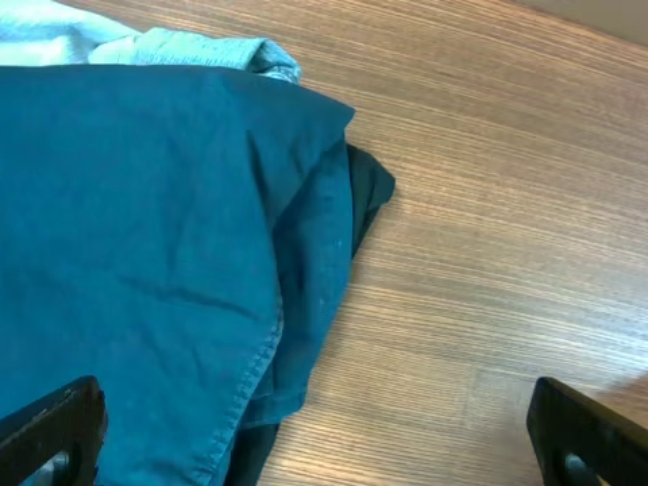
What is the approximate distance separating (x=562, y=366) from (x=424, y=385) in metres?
0.109

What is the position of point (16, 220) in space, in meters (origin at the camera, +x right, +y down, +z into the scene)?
(-0.151, -0.011, 0.213)

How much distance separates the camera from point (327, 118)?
23.7cm

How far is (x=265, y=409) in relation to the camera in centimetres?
25.7

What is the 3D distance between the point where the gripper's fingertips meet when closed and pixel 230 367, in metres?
0.132

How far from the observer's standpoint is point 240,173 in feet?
0.686

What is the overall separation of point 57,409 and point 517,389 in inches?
12.67

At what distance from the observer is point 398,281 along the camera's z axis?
1.043 feet

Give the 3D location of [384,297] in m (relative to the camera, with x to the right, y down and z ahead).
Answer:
(0.043, 0.039, 0.316)

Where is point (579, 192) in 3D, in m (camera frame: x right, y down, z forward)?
(0.199, -0.039, 0.340)

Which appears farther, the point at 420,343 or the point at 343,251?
the point at 420,343

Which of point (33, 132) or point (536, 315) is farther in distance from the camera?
point (536, 315)

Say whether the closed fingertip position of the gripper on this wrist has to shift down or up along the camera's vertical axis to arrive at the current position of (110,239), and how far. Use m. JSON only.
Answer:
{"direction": "up", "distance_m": 0.036}

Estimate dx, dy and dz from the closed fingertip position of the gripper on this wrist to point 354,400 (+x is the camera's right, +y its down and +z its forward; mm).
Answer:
(23, 77, 214)

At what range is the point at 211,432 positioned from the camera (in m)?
0.216

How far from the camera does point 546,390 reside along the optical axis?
0.089m

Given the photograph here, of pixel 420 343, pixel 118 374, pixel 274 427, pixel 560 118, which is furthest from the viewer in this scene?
pixel 560 118

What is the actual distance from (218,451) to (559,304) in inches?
10.44

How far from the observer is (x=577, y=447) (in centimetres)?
7.8

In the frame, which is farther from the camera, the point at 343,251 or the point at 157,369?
the point at 343,251

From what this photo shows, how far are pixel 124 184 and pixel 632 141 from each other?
372 millimetres

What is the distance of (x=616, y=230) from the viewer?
342 millimetres

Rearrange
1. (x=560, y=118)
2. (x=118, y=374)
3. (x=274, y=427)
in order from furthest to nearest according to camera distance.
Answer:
1. (x=560, y=118)
2. (x=274, y=427)
3. (x=118, y=374)

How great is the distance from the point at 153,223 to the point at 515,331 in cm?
26.4

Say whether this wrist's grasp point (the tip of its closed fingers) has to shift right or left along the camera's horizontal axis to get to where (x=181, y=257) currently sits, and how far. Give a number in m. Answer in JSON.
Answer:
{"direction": "left", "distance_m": 0.067}

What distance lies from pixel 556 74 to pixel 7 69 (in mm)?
367

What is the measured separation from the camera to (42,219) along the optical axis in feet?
0.695
